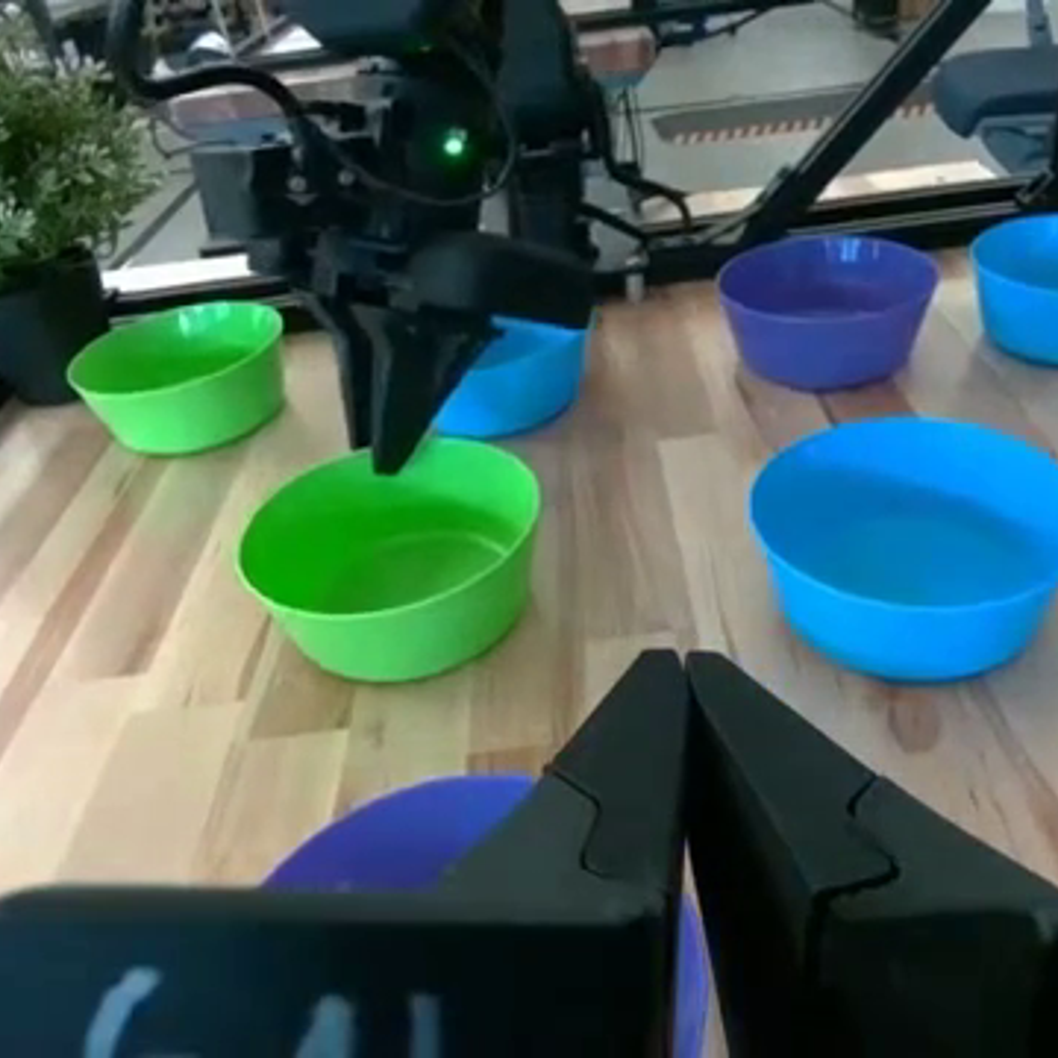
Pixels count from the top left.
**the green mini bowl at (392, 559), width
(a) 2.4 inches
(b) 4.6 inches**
(b) 4.6 inches

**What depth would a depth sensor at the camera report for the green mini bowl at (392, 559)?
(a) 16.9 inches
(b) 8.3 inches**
(a) 16.9 inches

